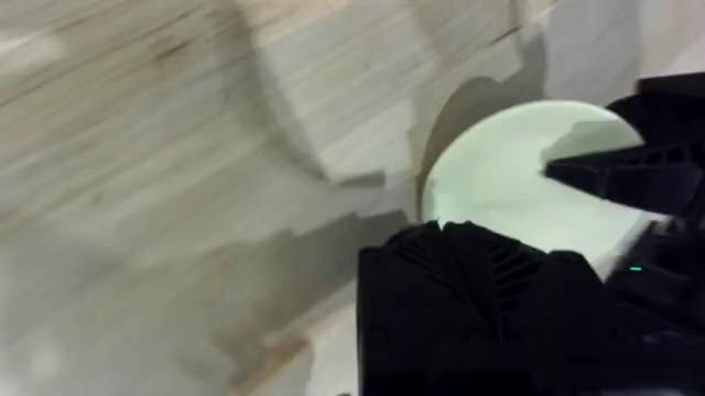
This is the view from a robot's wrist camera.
| point (x=398, y=344) → the plate @ (x=501, y=171) length | 0.128 m. |
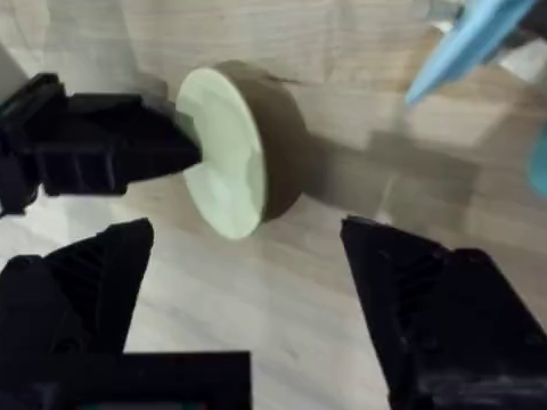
| point (x=309, y=126) → point (x=483, y=44) length | 0.155 m. |
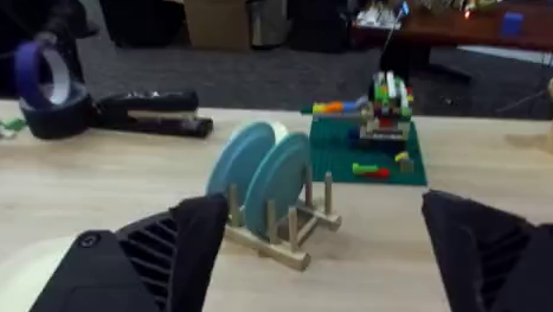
| point (x=281, y=63) → the plate @ (x=20, y=284) length | 2.807 m. |
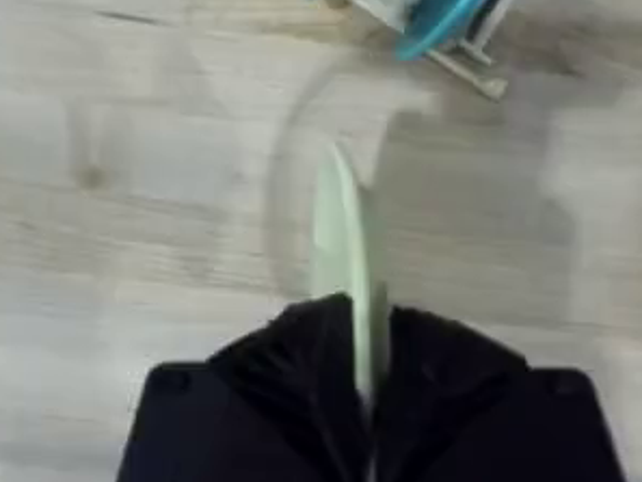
| point (x=351, y=39) → point (x=16, y=457) length | 0.296 m. |
